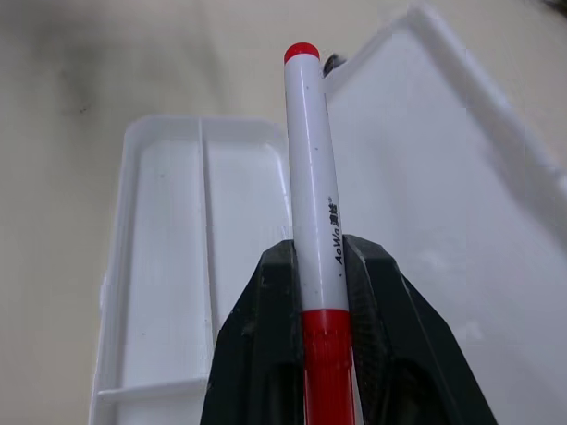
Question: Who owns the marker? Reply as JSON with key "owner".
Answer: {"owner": "can't tell from the photo"}

Question: Which object, the point at <185, 13> or the point at <137, 123>, has more distance to the camera?
Answer: The point at <185, 13>.

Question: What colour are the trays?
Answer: White

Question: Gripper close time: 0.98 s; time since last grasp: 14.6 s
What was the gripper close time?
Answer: The gripper close time was 0.98 s.

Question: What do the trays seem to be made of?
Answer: The trays seem to be made of plastic.

